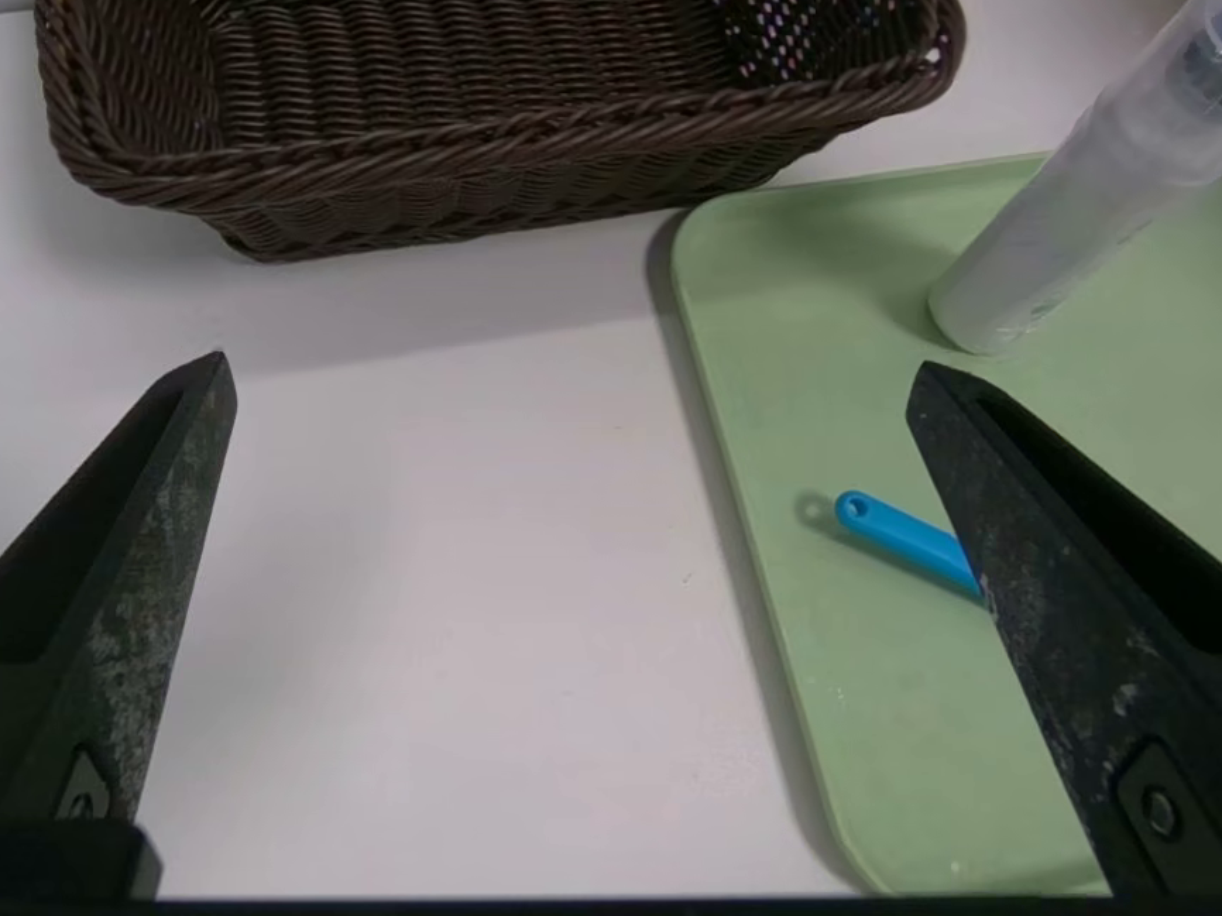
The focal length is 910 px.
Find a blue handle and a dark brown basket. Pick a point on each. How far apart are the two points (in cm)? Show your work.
Blue handle: pixel (929, 546), depth: about 30.9 cm
Dark brown basket: pixel (359, 74), depth: about 40.1 cm
Difference in the image plane: about 28.6 cm
Depth difference = 40.1 - 30.9 = 9.2 cm
Straight-line distance = sqrt(difference in the image plane^2 + depth difference^2) = sqrt(28.6^2 + 9.2^2) = 30.0 cm
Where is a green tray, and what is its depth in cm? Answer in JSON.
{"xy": [1211, 367], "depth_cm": 36.0}
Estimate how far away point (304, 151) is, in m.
0.27
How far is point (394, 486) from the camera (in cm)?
33.6
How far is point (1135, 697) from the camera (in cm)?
7.9
